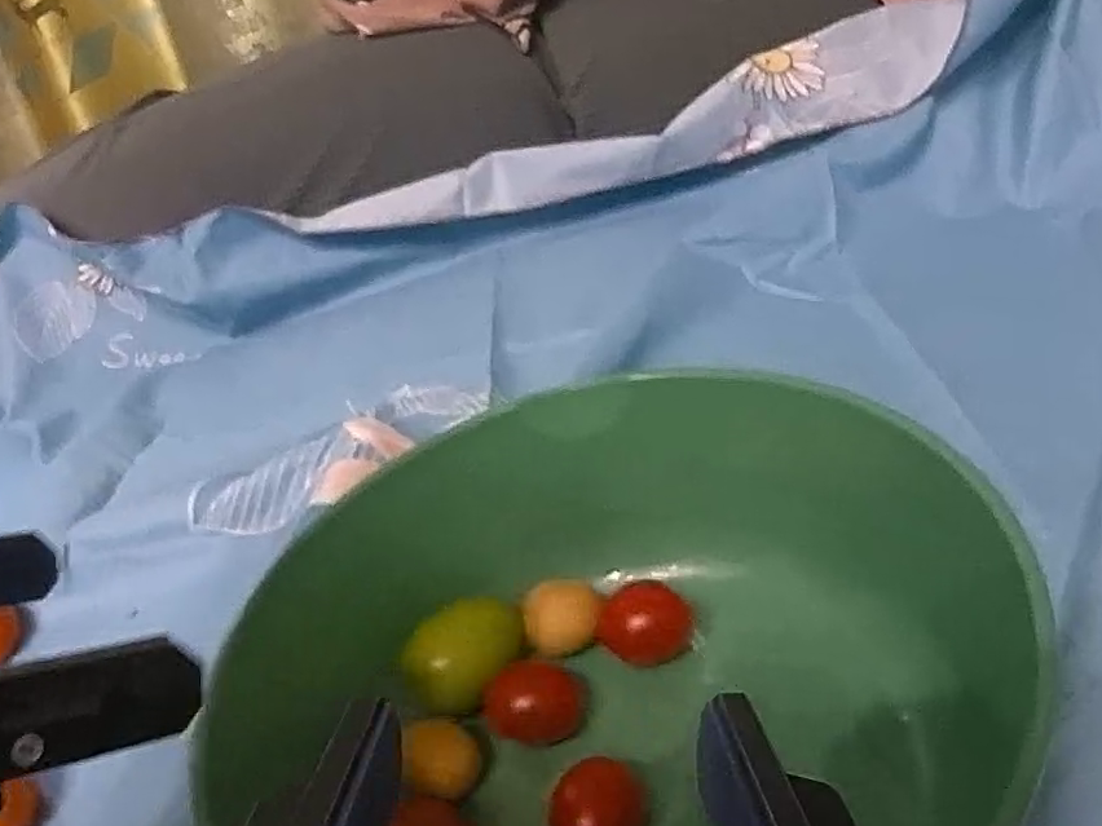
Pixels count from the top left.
Operator: If I flick the green bowl at (885, 528) sideways toward whichever left-or-right border of the image is farthest, does it go right or left?
Options: right | left
Robot: left
Operator: Which side of the image centre is crowded by the green bowl at (885, 528), left or right?
Options: left | right
Robot: right
